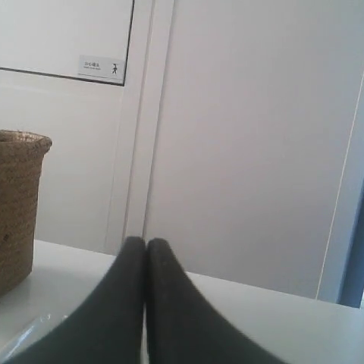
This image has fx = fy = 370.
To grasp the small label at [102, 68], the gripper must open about 2.6 inches.
